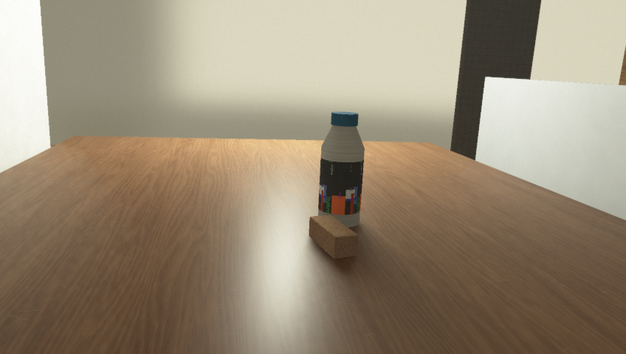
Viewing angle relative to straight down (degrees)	77
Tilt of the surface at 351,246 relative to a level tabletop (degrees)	90
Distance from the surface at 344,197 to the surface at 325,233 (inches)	3
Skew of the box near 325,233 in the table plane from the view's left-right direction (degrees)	68
